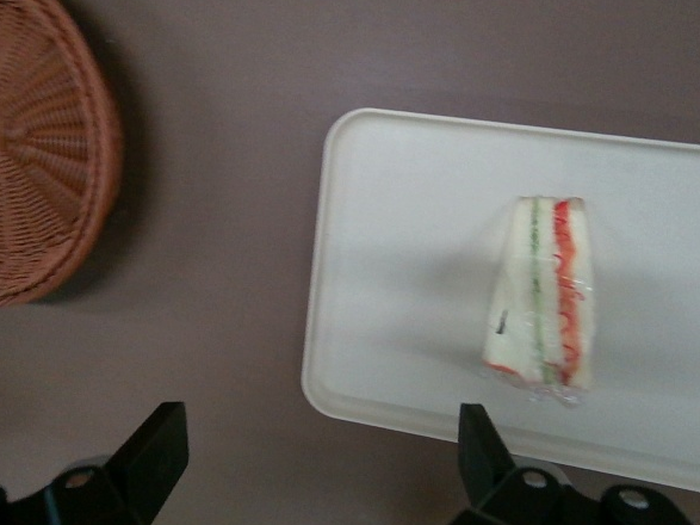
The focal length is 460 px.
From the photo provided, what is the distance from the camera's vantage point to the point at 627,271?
34.2 cm

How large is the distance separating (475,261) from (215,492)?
0.338 m

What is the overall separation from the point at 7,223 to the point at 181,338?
18.8 centimetres

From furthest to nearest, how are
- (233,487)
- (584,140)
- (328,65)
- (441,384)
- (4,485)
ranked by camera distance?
(4,485), (233,487), (441,384), (328,65), (584,140)

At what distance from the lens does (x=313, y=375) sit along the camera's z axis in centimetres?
41.0

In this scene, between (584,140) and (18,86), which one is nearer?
(584,140)

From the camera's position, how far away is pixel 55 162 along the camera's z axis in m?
0.403

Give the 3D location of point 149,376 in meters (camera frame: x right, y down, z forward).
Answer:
(-0.191, 0.109, 0.445)

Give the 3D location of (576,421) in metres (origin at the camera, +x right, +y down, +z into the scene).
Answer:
(0.186, 0.131, 0.373)

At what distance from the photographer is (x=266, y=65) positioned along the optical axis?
1.194 ft

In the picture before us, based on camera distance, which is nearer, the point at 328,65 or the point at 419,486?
the point at 328,65

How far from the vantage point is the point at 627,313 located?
1.142 feet

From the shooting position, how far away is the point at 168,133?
390 mm

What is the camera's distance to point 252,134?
0.377 metres

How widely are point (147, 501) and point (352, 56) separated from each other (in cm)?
32.2

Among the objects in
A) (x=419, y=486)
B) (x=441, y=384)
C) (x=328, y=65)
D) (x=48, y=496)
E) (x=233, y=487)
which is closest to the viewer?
(x=48, y=496)

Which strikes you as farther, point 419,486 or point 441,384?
point 419,486

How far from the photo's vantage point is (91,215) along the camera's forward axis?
36.8 cm

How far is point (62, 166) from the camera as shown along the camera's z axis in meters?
0.402

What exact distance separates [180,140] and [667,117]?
0.372m

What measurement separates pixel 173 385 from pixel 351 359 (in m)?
0.177

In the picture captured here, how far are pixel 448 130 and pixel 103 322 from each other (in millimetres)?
359

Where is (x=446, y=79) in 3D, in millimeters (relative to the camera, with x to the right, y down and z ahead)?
(72, -136, 341)
